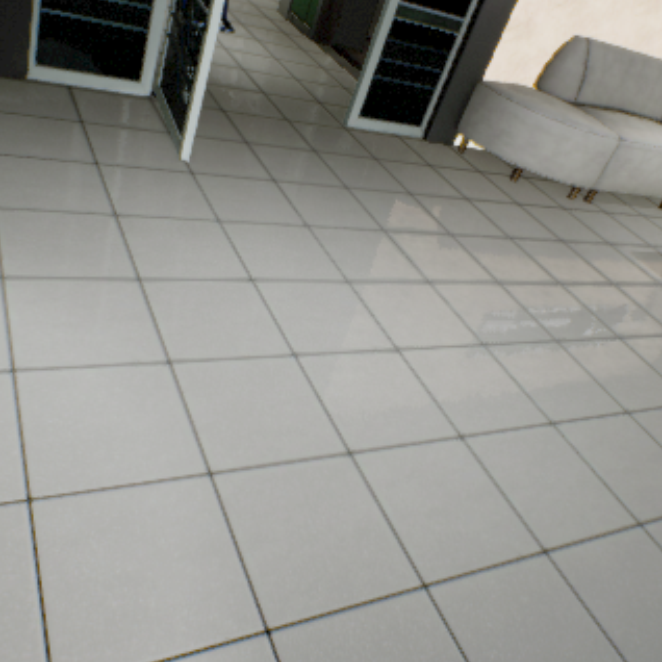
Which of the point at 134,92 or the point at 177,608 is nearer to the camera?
the point at 177,608

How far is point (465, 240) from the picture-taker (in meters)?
4.04

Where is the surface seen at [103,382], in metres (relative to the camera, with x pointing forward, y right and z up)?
(2.19, -0.75, -0.16)

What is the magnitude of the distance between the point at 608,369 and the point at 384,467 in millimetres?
1610

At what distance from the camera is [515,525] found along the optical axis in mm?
2284

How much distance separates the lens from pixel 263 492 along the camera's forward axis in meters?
2.05

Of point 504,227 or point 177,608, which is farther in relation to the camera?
point 504,227

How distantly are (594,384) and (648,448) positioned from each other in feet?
1.30

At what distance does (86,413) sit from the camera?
207 cm

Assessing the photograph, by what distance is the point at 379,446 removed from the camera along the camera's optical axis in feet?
7.79

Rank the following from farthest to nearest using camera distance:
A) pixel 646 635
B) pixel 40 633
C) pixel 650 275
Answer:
pixel 650 275
pixel 646 635
pixel 40 633

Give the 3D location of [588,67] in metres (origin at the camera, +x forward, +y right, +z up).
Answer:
(5.30, 2.10, 2.16)

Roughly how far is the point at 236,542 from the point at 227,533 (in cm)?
3

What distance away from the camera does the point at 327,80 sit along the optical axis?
19.5 ft

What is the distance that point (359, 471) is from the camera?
2.25 metres

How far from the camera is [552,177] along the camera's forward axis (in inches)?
203

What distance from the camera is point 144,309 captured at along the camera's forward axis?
2554mm

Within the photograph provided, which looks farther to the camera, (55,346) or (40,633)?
(55,346)

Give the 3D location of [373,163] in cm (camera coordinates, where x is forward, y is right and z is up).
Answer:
(461, 30, 119)

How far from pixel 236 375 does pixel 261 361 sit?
14 centimetres

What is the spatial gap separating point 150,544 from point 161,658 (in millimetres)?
299

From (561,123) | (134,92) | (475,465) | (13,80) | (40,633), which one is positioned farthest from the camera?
(561,123)

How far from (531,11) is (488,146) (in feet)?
3.55
